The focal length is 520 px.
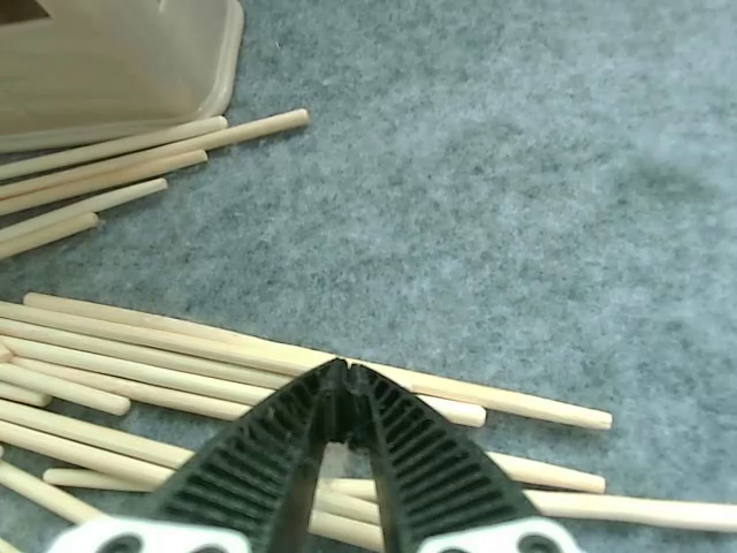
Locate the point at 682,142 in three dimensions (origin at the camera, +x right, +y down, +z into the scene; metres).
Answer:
(0.094, -0.042, 0.163)

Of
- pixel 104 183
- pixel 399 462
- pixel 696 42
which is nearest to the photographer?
pixel 399 462

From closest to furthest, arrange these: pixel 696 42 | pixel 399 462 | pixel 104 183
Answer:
pixel 399 462 → pixel 696 42 → pixel 104 183

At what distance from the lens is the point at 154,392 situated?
0.16 m

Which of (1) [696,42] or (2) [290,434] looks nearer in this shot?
(2) [290,434]

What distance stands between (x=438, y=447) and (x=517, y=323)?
0.07 metres

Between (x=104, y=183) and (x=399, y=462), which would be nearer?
(x=399, y=462)

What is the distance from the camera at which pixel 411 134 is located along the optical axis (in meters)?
0.18

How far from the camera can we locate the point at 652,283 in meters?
0.15

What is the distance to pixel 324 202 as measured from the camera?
0.18 metres

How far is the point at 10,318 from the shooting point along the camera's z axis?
18.2cm

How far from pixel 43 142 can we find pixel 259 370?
14.2cm

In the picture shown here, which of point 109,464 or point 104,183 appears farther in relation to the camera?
point 104,183

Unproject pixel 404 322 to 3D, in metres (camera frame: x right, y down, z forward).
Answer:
(0.007, 0.014, 0.158)

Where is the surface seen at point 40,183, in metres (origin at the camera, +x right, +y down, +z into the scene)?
(-0.132, -0.036, 0.202)

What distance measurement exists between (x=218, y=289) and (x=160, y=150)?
0.06 m

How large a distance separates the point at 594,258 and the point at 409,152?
7.0 centimetres

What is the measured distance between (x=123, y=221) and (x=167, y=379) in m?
0.07

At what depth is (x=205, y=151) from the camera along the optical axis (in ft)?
0.65

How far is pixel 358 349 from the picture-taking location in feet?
0.52

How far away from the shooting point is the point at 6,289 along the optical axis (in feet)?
0.63

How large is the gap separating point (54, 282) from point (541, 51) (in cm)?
19.4

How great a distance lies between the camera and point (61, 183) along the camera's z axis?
201mm
